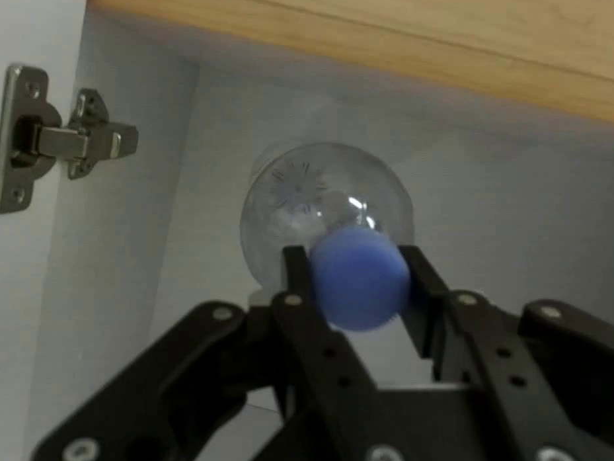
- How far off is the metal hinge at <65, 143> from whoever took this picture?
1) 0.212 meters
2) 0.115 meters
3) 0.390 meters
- 1) 0.212 meters
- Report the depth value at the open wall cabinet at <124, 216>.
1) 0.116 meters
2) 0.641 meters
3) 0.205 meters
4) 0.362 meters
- 4) 0.362 meters
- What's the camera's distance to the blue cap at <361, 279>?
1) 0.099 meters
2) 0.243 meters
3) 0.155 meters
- 3) 0.155 meters
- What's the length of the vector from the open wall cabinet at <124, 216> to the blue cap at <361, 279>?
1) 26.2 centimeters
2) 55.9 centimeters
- 1) 26.2 centimeters
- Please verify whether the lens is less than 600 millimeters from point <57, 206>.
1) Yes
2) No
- 1) Yes
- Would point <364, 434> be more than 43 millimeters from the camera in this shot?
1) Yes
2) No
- 1) Yes
